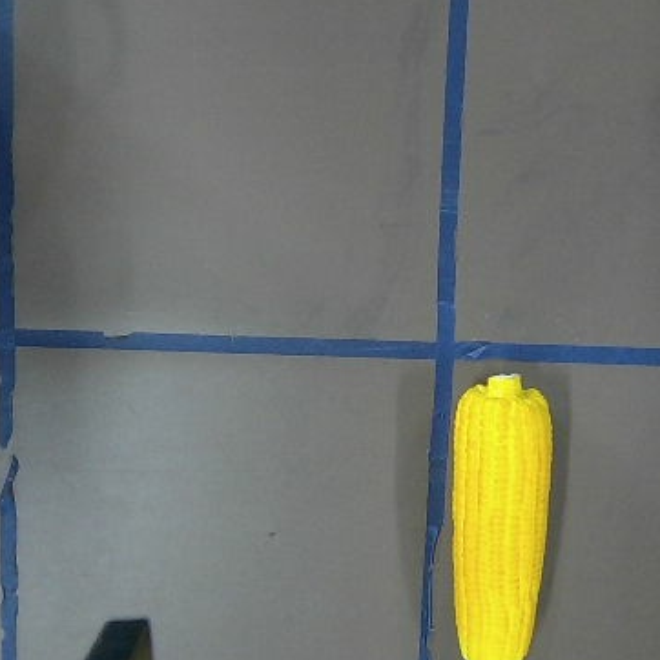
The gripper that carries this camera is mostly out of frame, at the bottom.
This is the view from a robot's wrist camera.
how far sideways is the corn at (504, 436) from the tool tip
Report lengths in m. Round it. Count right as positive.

0.07

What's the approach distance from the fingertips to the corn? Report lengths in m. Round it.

0.26

